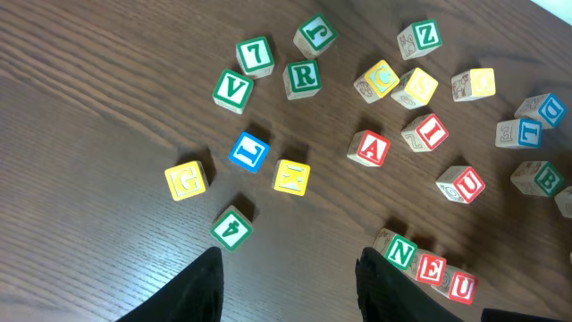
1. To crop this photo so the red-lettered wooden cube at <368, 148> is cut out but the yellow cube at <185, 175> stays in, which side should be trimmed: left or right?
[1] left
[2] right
[2] right
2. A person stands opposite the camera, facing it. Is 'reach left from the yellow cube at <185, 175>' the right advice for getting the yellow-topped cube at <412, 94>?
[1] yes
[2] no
[1] yes
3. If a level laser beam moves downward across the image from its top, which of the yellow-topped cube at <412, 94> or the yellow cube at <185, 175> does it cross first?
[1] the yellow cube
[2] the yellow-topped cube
[2] the yellow-topped cube
